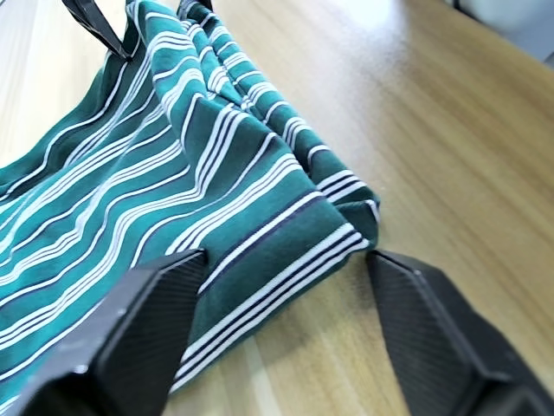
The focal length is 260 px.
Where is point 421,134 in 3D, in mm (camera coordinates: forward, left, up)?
(108, -58, 37)

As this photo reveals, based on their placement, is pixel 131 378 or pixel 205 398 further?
pixel 205 398

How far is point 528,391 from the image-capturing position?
0.04 metres

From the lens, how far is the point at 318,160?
0.11 m

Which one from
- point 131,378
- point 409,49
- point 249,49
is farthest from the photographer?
point 249,49

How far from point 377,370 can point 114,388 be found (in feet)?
0.25

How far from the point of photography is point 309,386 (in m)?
0.09

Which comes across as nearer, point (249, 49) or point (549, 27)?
point (549, 27)

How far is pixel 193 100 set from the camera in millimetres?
125

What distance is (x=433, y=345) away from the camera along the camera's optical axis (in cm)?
6.1

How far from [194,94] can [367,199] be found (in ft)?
0.31

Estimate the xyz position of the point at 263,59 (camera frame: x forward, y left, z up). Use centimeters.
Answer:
(15.5, 1.0, 9.8)

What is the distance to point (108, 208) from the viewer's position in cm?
14.6

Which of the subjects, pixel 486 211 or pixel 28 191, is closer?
pixel 486 211

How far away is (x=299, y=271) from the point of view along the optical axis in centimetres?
9.6

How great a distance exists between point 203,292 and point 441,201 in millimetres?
95

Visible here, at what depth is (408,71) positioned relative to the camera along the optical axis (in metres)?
0.12

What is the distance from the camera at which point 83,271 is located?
12.6cm

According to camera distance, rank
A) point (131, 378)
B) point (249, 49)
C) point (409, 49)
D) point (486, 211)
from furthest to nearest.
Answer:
1. point (249, 49)
2. point (409, 49)
3. point (486, 211)
4. point (131, 378)

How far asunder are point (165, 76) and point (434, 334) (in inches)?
6.51

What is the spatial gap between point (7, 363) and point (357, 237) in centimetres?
17.3

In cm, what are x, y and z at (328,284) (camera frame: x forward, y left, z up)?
(10.1, -1.8, -2.3)

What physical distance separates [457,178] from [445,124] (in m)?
0.03
